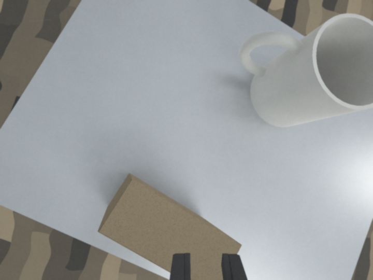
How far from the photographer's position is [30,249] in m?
0.242

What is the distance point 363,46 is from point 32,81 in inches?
11.31

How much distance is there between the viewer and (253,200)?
0.948 ft

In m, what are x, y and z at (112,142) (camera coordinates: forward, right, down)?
(0.264, -0.069, 0.003)

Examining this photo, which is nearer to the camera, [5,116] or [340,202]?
[5,116]

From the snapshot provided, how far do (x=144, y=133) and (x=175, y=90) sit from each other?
52 millimetres

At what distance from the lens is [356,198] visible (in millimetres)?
316

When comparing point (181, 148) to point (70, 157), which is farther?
point (181, 148)

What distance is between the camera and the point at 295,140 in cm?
30.5

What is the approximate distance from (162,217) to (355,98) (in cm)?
19.3

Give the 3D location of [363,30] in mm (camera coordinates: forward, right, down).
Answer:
(221, 138, -86)

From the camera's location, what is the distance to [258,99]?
28.2 cm

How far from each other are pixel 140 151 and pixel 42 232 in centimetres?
11.0

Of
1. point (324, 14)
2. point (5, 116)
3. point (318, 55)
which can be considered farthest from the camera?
point (324, 14)

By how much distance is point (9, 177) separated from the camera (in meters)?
0.243

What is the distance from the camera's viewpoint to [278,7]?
1.032ft

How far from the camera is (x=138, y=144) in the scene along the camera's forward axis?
0.269 m
